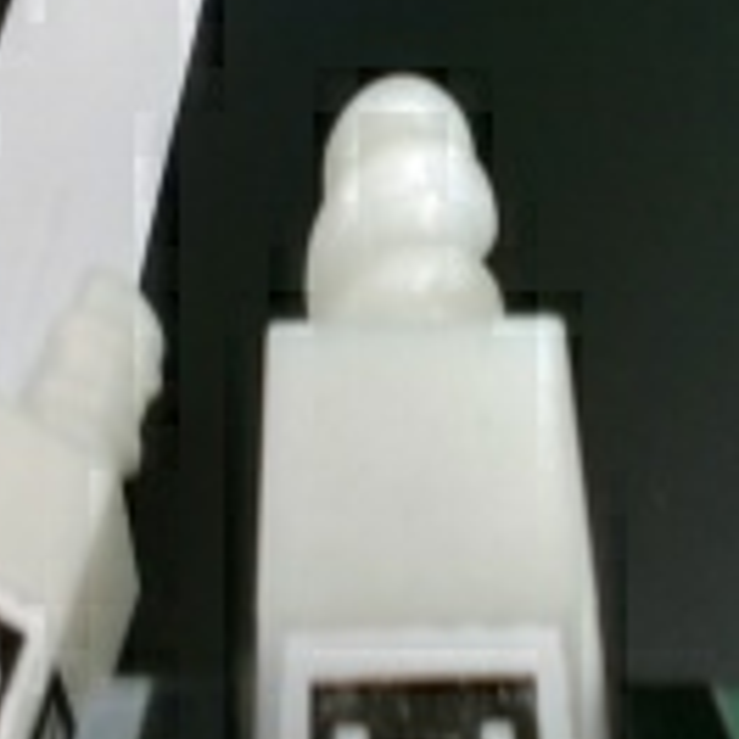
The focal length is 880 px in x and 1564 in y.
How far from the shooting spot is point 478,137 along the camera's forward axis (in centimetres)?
23.7

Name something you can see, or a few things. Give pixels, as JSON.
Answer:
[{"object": "white leg", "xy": [417, 506]}]

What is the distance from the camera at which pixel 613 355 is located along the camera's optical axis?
21.8 centimetres

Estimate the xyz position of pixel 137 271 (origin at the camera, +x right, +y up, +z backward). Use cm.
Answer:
(-5.7, 1.3, -21.4)

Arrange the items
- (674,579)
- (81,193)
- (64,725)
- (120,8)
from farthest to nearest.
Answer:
(120,8)
(81,193)
(674,579)
(64,725)

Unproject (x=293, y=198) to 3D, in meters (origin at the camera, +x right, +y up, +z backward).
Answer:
(-0.019, 0.025, -0.225)

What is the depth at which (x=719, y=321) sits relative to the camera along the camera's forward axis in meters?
0.22

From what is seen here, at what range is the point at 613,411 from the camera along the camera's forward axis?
0.698 feet

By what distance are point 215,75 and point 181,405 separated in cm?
5.9

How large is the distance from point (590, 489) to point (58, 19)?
0.16m

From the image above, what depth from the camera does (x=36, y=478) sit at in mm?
164

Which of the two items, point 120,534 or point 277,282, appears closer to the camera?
point 120,534

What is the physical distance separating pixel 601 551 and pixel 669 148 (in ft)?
0.25

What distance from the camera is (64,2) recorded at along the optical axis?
9.50 inches

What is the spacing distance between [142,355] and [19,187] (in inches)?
2.32

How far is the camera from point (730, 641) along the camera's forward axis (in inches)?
7.72

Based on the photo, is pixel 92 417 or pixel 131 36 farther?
pixel 131 36

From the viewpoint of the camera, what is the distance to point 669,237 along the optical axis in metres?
0.23
